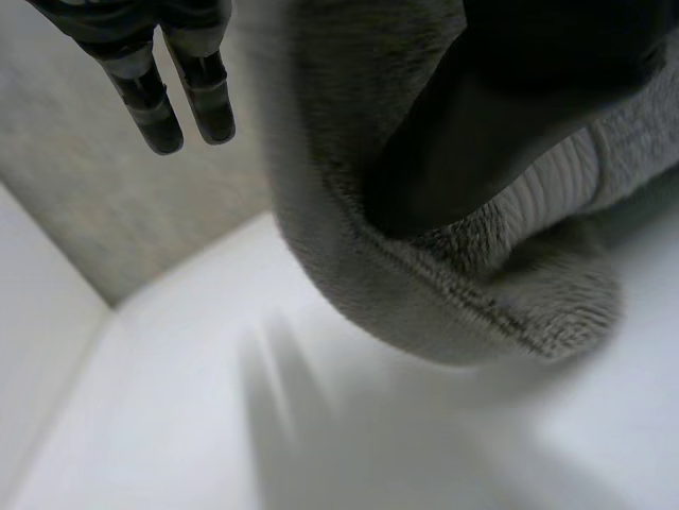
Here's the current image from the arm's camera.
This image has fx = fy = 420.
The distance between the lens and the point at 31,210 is 0.585 m.
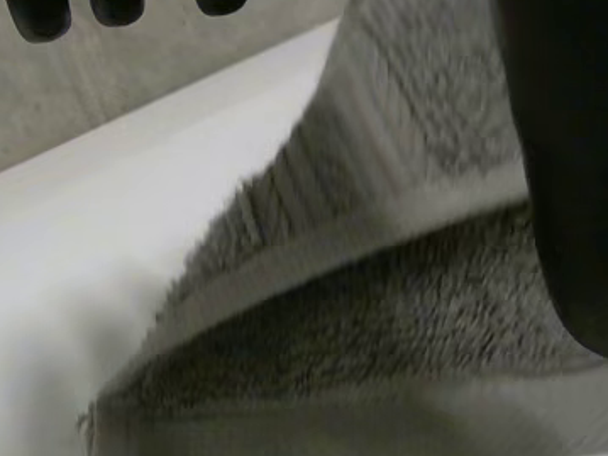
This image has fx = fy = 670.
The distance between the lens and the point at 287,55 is 0.624 m.
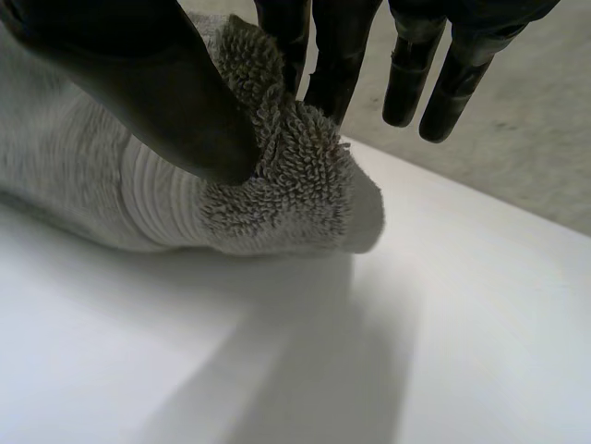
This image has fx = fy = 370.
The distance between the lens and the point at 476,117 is 0.570 m.
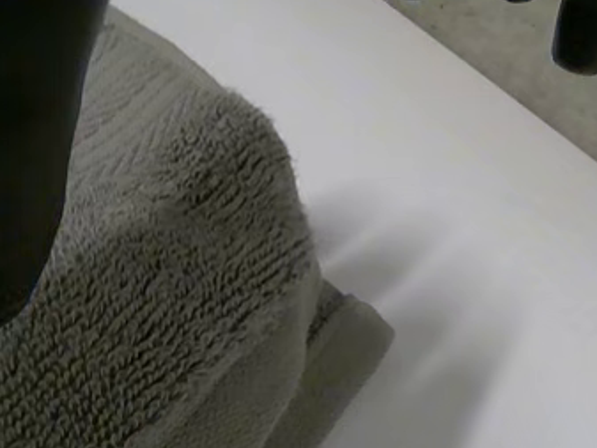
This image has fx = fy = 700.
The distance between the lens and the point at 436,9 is 0.572 m.
